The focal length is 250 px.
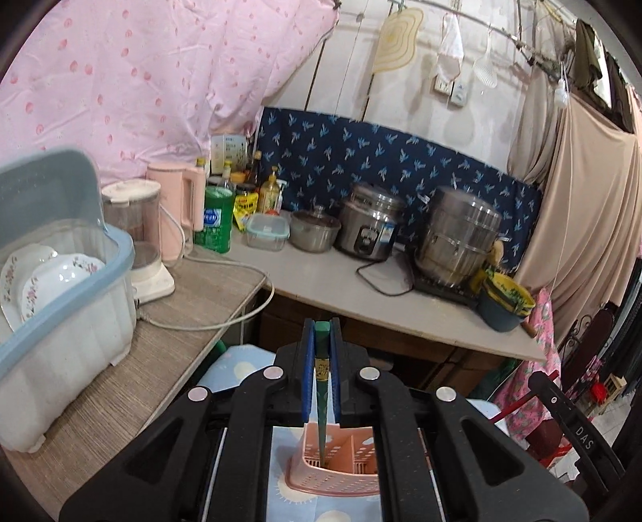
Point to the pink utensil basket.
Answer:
[337, 470]

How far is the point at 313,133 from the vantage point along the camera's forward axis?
3.328ft

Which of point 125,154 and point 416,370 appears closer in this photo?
point 125,154

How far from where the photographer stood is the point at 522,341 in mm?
666

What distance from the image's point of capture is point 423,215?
3.499ft

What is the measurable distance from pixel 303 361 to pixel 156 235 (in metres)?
0.520

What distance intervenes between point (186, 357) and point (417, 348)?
2.322 ft

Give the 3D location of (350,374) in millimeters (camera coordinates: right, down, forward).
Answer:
(10, 39, 77)

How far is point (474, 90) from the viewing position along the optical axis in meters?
0.843

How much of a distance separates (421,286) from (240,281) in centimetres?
59.3

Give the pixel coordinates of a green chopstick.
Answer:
[321,386]

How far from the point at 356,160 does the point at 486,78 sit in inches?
29.25

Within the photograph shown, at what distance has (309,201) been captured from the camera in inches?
47.01

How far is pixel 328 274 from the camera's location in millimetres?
770

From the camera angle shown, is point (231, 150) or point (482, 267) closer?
point (482, 267)

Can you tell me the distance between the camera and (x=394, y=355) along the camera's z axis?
1162 mm

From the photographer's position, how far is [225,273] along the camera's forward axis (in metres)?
0.591

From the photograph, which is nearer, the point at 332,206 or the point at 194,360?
the point at 194,360

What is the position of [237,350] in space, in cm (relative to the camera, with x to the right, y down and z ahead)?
(-17.6, 18.8, 47.0)
